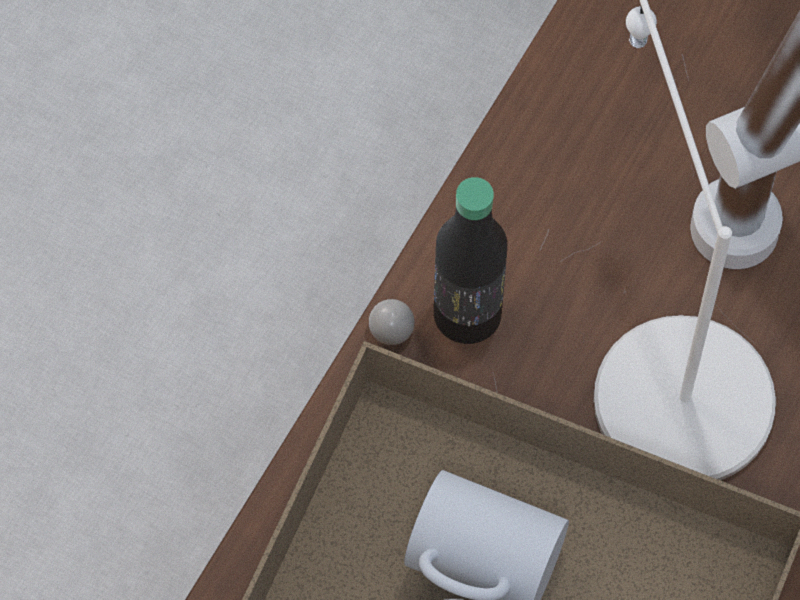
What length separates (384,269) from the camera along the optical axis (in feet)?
11.49

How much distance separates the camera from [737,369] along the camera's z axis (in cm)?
248.4

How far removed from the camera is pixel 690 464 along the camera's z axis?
2447 millimetres

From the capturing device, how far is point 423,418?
2476mm

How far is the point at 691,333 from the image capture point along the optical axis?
8.197 ft

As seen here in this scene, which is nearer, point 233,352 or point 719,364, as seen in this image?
point 719,364

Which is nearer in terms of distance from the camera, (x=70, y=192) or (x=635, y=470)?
(x=635, y=470)

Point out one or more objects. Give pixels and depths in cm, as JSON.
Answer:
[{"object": "bottle", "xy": [470, 267], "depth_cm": 237.5}, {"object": "bulb", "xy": [638, 27], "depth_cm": 220.9}]

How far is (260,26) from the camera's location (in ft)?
11.96

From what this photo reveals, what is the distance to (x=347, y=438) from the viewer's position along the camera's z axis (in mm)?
2468

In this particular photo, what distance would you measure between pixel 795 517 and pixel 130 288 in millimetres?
1314

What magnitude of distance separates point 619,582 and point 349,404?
0.899 feet

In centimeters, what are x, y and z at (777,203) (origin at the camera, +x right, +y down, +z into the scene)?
(33.3, -8.5, 253.0)

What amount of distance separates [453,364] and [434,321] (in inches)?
1.74

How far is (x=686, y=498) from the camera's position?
2428mm

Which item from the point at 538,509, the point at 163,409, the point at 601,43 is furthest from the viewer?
the point at 163,409

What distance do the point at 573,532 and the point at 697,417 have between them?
148mm

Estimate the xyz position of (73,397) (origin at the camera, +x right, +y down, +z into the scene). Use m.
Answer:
(-0.390, 0.116, 3.431)
